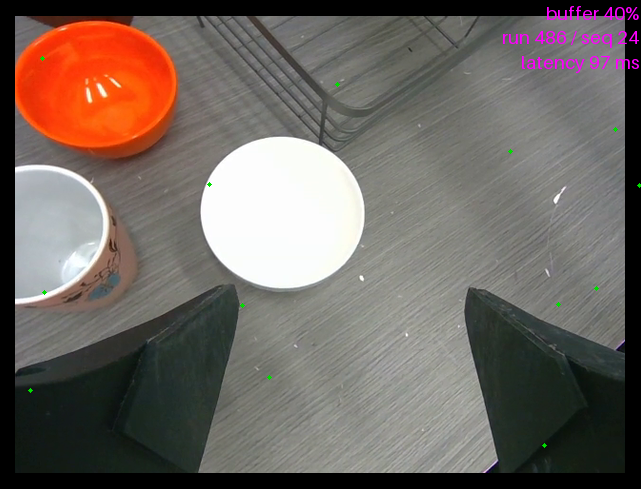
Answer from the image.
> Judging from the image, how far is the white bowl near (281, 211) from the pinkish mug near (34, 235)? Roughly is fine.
Approximately 7 inches.
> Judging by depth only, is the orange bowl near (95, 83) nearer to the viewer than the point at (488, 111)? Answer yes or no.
Yes.
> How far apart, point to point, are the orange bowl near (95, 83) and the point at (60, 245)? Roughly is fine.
Approximately 5 inches.
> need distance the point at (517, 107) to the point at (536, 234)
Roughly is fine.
Approximately 6 inches.
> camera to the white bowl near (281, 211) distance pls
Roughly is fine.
Approximately 12 inches.
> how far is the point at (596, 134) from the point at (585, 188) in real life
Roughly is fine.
Approximately 3 inches.
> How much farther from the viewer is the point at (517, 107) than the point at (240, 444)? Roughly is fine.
Approximately 5 inches.
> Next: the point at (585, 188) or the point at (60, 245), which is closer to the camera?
The point at (60, 245).
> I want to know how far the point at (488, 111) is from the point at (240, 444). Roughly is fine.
Approximately 16 inches.
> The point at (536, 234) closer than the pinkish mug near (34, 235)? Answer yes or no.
No.
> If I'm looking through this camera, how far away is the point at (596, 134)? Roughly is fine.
Approximately 17 inches.
